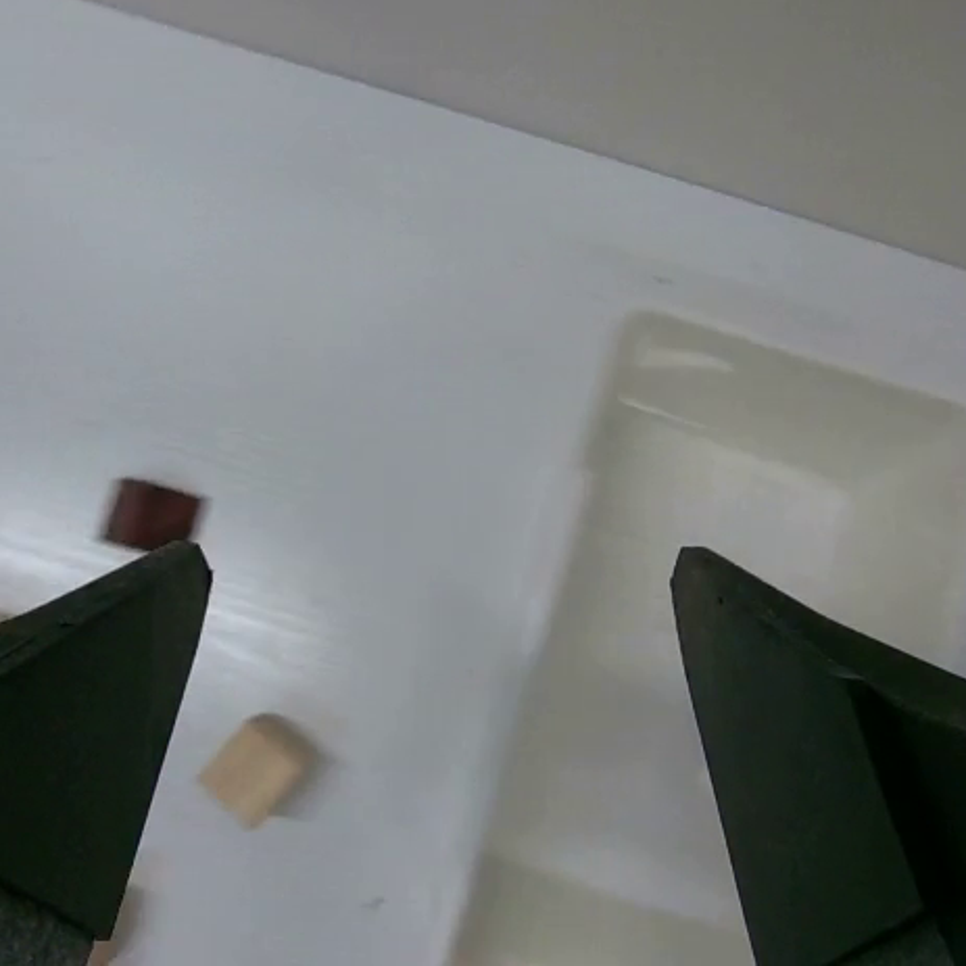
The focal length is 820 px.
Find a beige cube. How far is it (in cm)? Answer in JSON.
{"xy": [251, 768], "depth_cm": 31.2}
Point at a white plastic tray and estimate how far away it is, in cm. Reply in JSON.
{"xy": [639, 685], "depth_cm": 35.1}
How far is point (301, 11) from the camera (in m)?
0.360
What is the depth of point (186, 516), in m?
0.353
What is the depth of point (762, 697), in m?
0.105
